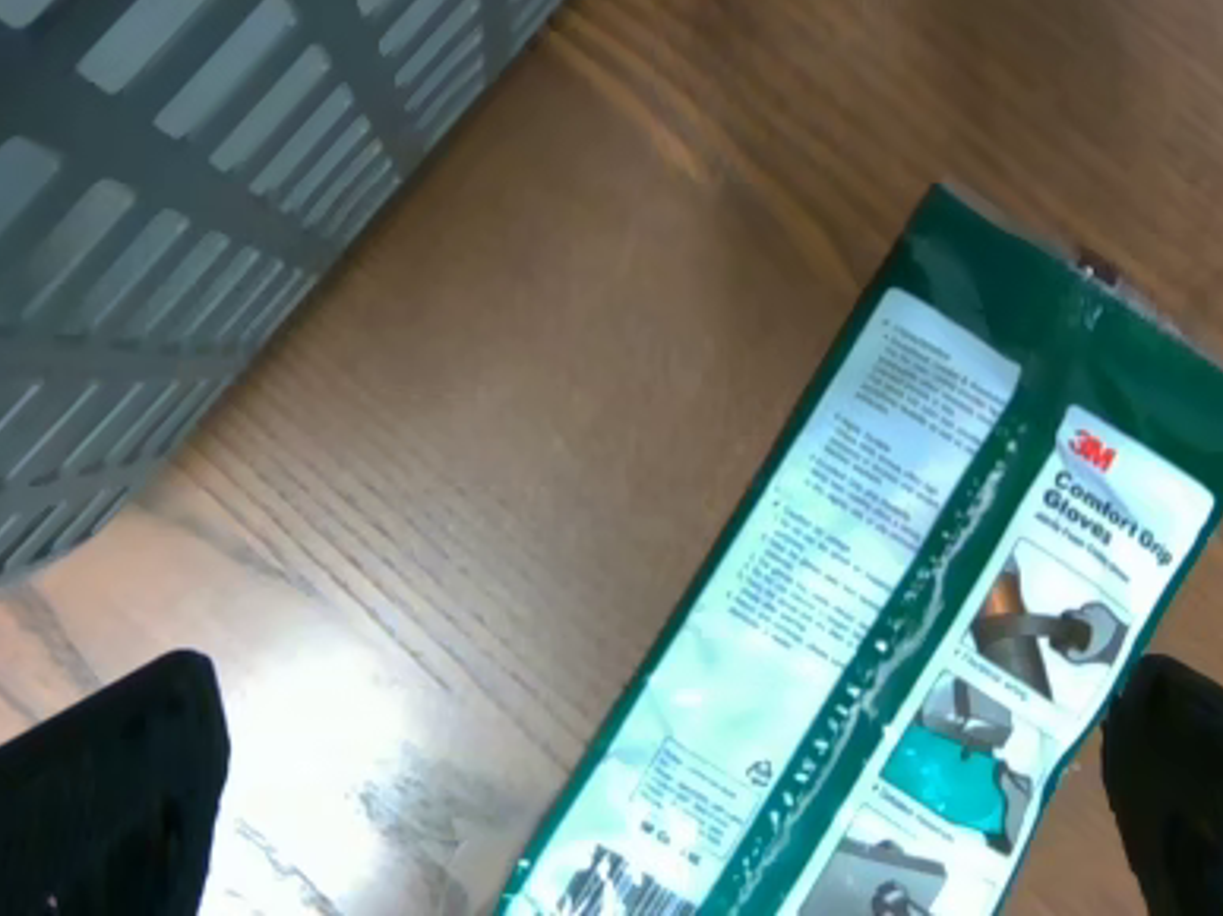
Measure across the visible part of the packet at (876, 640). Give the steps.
Actual size ≈ 12.9 cm
Endpoints: (717, 544), (1069, 757)
Apparent size = sqrt((1069 - 717)^2 + (757 - 544)^2) = 411 px
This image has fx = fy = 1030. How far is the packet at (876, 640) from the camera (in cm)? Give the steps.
Distance = focal length * actual size / apparent size = 1030 * 12.9 / 411 = 32.3 cm
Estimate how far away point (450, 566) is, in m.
0.329
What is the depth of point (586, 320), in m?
0.339
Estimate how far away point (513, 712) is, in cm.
32.6
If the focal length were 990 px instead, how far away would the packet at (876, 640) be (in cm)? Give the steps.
Distance = focal length * actual size / apparent size = 990 * 12.9 / 411 = 31.1 cm
